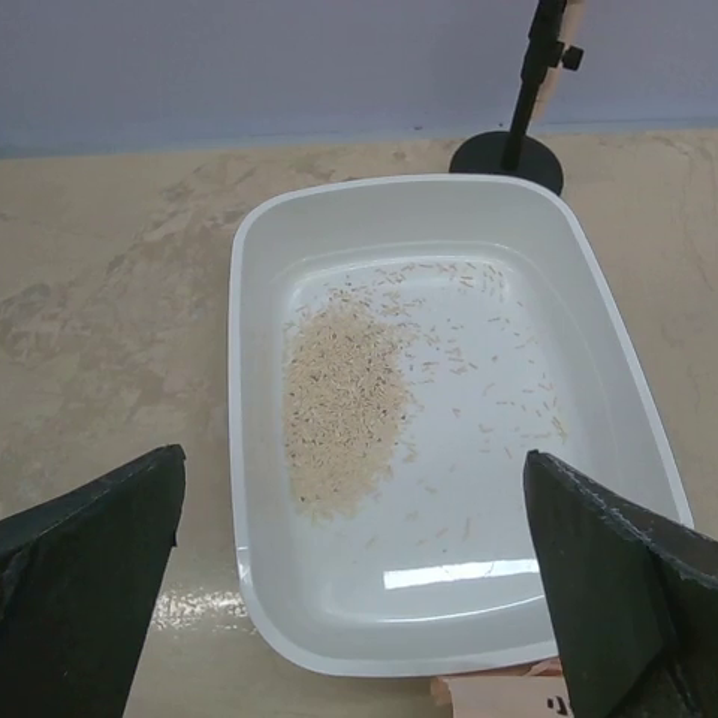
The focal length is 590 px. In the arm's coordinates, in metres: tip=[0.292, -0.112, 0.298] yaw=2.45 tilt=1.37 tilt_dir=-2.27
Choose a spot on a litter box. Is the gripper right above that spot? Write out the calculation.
Litter box: pixel (418, 584)
Spot straight below the gripper: (366, 612)
Offset right in the picture ≈ 0.035 m
Offset up in the picture ≈ 0.019 m
Picture right, in the arm's axes = (cos(yaw), sin(yaw)) = (cos(2.45), sin(2.45)) = (-0.770, 0.638)
Picture up, in the arm's axes = (-sin(yaw), cos(yaw)) = (-0.638, -0.770)
Move = offset right · picture right + offset up · picture up = 0.035 · (-0.770, 0.638) + 0.019 · (-0.638, -0.770) = (-0.039, 0.008) m
Target = tip + move = (0.292, -0.112) + (-0.039, 0.008) = (0.253, -0.104) m
Distance to move = √((-0.039)² + 0.008²) = 0.040 m
Lined up (within 0.02 m)? 0.040 ≥ 0.02, so no
